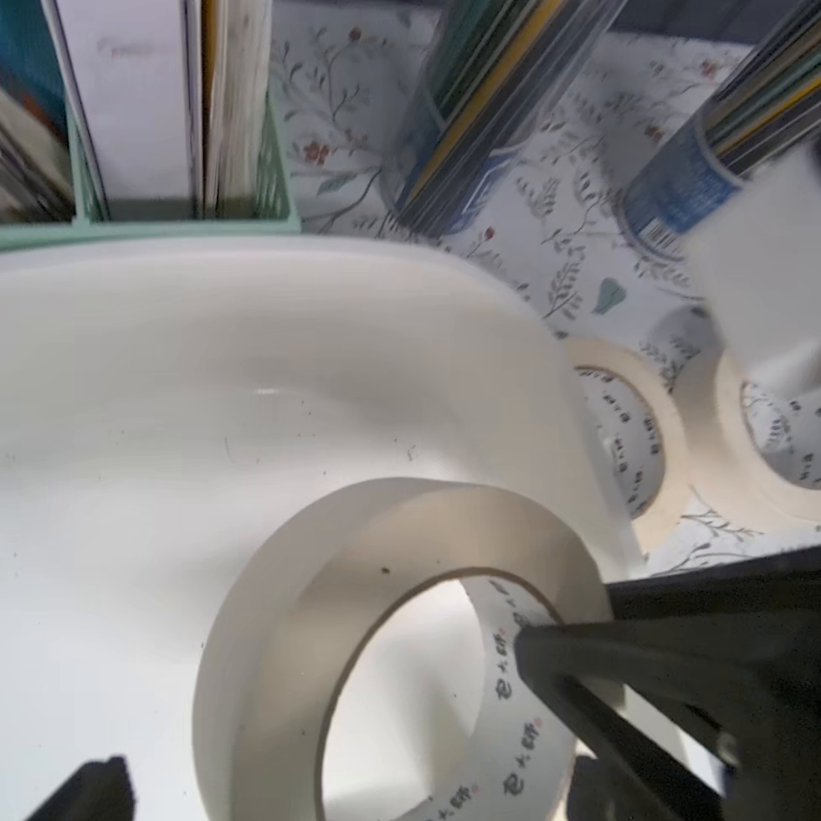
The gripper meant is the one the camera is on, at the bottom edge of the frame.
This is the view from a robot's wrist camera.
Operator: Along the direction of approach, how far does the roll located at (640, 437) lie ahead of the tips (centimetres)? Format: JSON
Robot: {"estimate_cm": 23.2}
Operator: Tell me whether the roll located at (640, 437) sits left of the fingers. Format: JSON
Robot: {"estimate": false}
